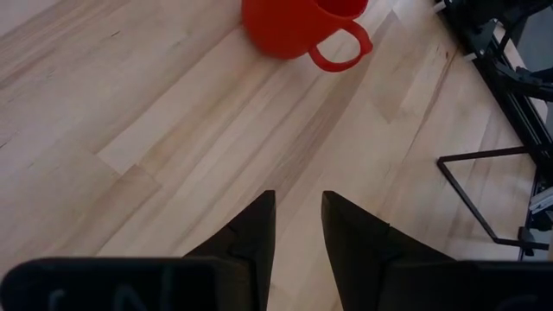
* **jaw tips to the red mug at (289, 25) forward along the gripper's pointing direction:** 16.3 centimeters
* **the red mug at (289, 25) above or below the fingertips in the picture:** above
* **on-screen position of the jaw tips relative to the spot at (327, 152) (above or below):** below
